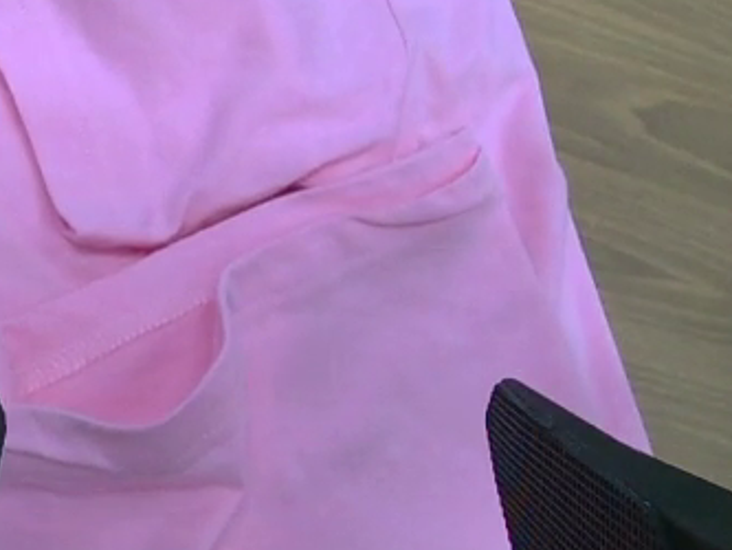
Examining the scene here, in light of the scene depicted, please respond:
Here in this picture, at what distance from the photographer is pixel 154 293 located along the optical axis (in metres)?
0.247

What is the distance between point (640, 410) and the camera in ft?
1.116

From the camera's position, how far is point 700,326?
366 millimetres

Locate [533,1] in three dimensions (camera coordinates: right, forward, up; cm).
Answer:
(6.9, 37.4, 11.5)

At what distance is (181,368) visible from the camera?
24.0 cm

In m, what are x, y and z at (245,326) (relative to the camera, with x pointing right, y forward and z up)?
(-0.036, 0.249, -0.015)

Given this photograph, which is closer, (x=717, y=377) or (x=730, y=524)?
(x=730, y=524)

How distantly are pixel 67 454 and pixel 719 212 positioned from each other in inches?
11.93

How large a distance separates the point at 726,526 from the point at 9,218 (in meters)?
0.214

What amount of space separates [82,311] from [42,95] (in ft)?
0.220

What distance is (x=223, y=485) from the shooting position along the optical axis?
0.237 metres

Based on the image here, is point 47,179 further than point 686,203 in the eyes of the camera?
No

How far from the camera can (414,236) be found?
0.278 meters

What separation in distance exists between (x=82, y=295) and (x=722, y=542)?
197 mm

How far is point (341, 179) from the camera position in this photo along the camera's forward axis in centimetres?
26.9

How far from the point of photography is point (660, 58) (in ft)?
1.317

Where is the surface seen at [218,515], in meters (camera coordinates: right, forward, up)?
(-0.042, 0.240, -0.068)

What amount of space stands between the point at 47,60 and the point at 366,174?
104 millimetres

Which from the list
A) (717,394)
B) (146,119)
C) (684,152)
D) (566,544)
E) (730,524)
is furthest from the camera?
(684,152)

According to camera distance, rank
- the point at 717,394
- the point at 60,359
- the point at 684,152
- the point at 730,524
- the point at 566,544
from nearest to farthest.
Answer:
the point at 730,524
the point at 566,544
the point at 60,359
the point at 717,394
the point at 684,152

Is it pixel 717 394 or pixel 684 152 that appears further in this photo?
pixel 684 152

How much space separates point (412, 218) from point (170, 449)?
11.0 cm

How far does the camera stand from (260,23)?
275 millimetres
